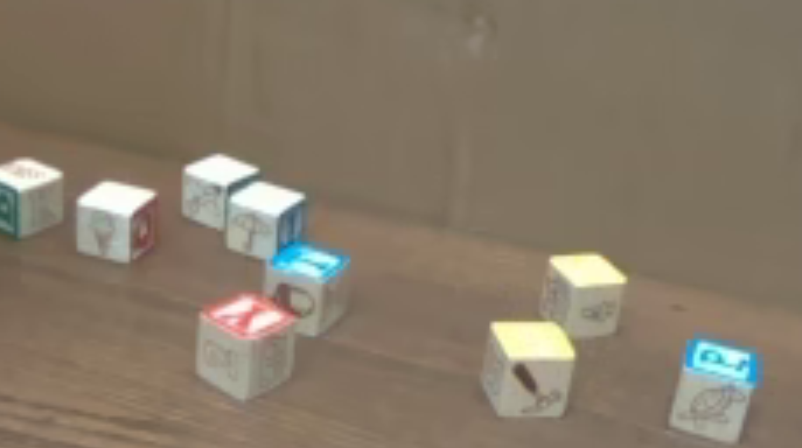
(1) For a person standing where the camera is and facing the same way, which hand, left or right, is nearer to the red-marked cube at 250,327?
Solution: left
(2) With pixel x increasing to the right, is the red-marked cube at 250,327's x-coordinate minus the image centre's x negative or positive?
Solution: negative
